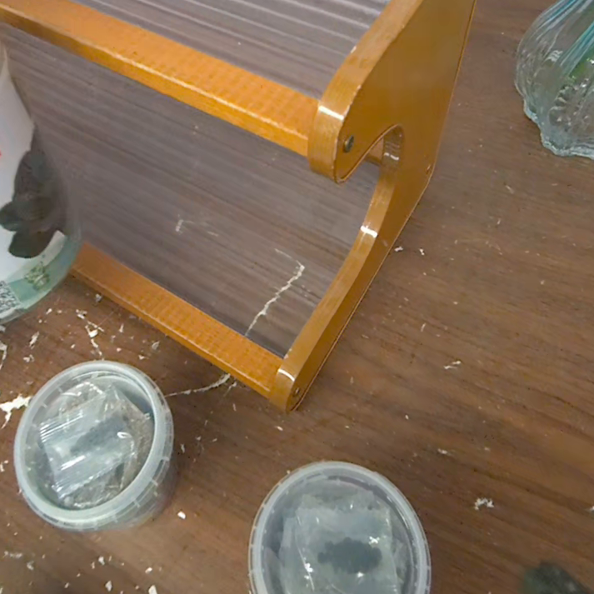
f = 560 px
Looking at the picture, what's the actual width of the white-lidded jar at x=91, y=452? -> 7.1cm
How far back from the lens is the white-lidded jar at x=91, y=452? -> 24.8cm
